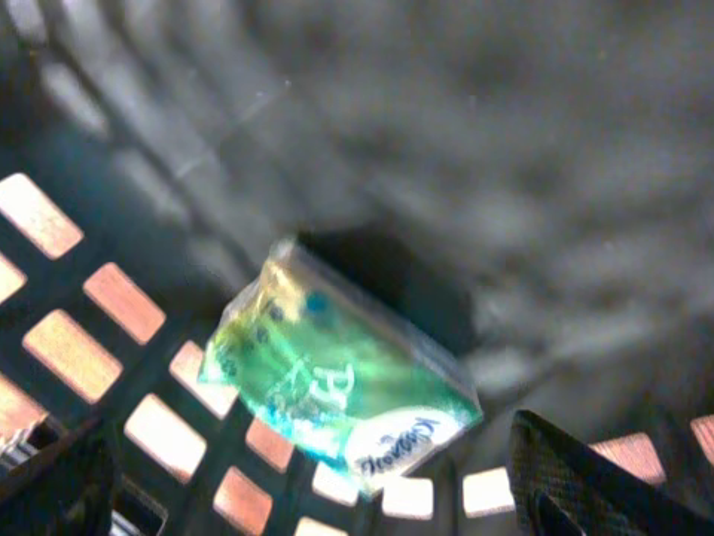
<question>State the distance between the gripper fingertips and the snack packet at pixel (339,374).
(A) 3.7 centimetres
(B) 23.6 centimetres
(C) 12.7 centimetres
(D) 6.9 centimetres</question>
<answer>(A) 3.7 centimetres</answer>
